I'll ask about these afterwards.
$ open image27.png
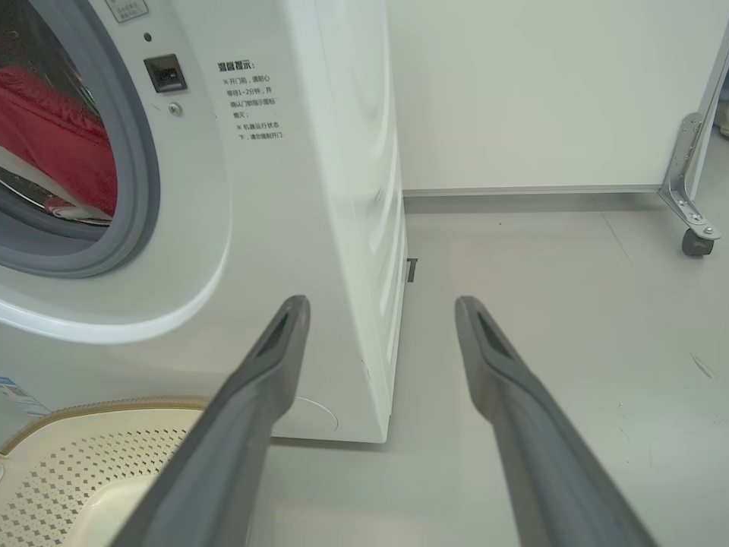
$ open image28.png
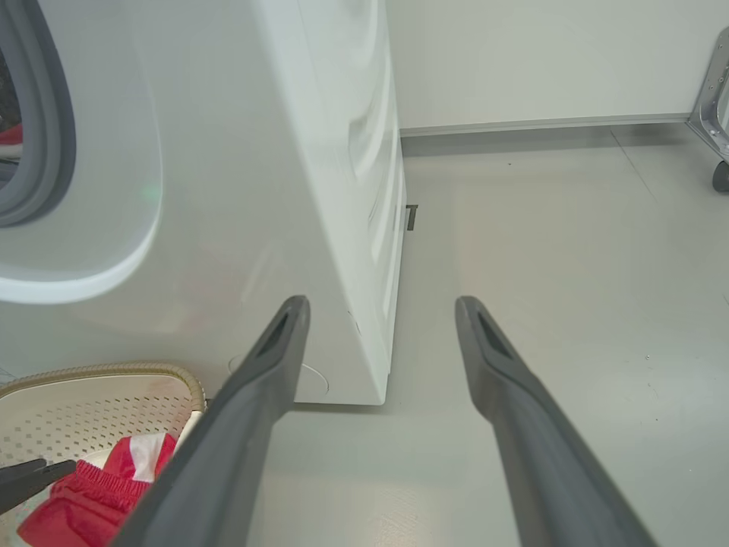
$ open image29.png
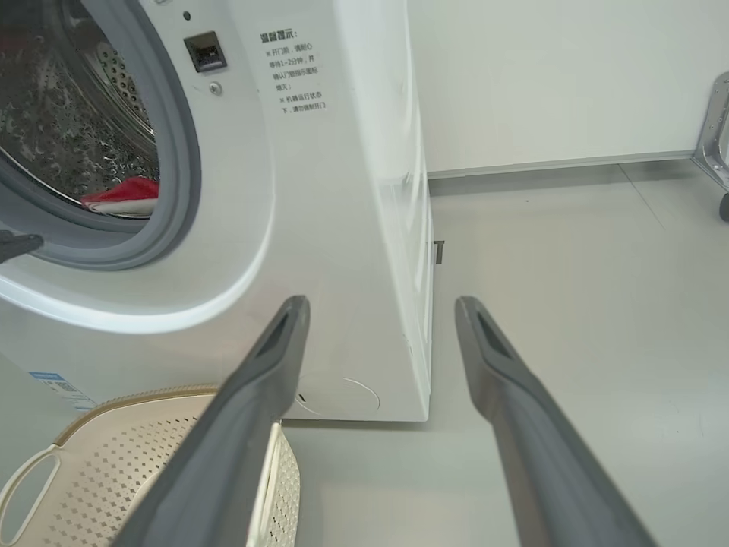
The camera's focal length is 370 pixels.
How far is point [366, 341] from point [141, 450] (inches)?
14.1 inches.
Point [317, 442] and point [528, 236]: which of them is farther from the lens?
Point [528, 236].
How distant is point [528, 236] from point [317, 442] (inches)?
22.9 inches.
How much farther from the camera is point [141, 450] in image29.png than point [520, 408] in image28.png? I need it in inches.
16.0 inches.
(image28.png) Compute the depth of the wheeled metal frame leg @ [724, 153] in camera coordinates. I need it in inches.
24.9 inches.
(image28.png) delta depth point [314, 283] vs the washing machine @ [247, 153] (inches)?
2.8 inches.
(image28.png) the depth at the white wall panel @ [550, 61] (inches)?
27.0 inches.
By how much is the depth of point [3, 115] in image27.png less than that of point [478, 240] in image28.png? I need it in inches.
13.0 inches.
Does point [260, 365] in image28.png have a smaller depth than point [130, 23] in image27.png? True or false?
True.
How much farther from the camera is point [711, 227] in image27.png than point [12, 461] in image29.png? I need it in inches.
4.5 inches.
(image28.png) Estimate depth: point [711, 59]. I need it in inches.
25.1 inches.
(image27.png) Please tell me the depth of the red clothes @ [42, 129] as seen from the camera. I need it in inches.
13.7 inches.
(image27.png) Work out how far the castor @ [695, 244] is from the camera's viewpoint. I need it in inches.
27.6 inches.
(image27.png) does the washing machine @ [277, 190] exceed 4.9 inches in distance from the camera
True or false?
True.
